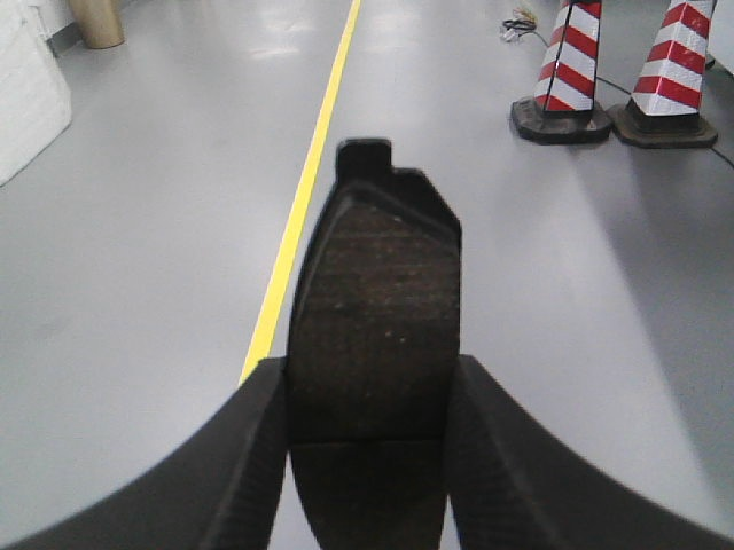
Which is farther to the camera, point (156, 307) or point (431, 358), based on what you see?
point (156, 307)

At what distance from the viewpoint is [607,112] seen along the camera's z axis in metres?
2.461

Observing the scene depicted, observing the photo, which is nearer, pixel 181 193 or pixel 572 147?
pixel 181 193

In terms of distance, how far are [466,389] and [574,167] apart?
7.371 ft

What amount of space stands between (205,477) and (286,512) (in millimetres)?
1000

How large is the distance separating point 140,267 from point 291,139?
0.738m

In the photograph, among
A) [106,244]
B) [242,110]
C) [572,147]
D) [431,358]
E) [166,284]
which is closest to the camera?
[431,358]

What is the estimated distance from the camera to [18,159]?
2312mm

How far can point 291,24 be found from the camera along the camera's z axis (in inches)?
143.45

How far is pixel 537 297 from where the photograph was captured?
1371mm

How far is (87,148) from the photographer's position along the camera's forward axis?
96.26 inches

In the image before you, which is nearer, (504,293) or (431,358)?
(431,358)

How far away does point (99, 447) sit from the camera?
126.8 cm

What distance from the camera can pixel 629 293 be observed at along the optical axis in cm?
160.6

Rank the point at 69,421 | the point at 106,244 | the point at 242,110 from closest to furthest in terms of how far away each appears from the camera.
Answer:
the point at 69,421, the point at 106,244, the point at 242,110

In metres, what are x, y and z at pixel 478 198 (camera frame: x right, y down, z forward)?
(0.344, -0.176, 1.739)

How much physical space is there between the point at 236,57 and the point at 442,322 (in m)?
3.410

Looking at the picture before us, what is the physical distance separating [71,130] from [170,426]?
6.449 feet

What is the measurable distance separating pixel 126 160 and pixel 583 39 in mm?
1806

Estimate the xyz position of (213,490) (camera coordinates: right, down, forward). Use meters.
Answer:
(-0.017, 0.027, 0.064)

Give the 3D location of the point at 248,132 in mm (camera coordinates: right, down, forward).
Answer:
(-463, -484, 2208)

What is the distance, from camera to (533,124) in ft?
7.410

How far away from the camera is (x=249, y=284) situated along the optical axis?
1.488m
